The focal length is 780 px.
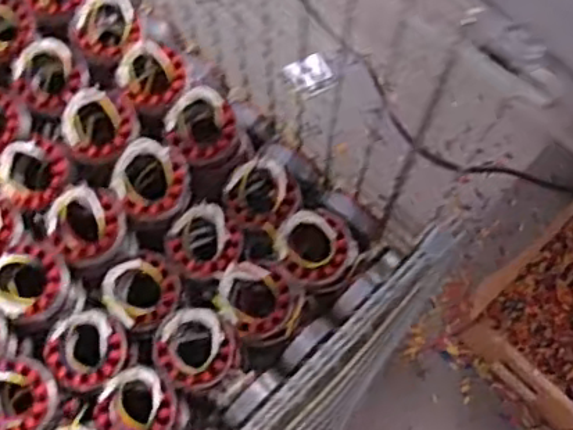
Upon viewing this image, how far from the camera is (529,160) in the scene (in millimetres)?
1337

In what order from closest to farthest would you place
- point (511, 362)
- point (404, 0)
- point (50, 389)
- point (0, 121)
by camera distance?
1. point (404, 0)
2. point (50, 389)
3. point (0, 121)
4. point (511, 362)

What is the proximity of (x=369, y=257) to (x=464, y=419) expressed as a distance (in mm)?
382

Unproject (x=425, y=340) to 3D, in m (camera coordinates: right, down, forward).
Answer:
(0.221, 0.200, 1.255)

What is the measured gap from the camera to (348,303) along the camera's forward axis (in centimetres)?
92.7

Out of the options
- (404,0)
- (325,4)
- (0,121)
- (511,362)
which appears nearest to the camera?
(404,0)

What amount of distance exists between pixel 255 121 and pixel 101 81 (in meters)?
0.198

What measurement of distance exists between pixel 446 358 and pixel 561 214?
308 millimetres

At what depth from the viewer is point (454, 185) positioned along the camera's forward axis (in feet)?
4.398

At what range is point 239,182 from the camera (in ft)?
2.990

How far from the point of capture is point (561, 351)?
1242 mm

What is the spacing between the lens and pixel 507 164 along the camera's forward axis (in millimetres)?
1346

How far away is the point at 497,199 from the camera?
4.331ft

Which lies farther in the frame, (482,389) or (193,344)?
(482,389)

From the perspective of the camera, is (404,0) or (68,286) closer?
(404,0)

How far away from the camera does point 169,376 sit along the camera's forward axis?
84.3cm

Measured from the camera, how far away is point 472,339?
1.212m

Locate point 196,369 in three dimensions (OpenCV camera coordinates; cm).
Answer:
(-10.0, 17.1, 86.0)

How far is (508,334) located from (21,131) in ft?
2.619

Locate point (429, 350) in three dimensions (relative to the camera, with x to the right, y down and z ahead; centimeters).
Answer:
(22.7, 21.5, 125.3)

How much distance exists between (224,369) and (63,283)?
201 millimetres

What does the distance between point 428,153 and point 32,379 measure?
0.790m

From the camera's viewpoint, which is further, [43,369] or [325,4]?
[43,369]
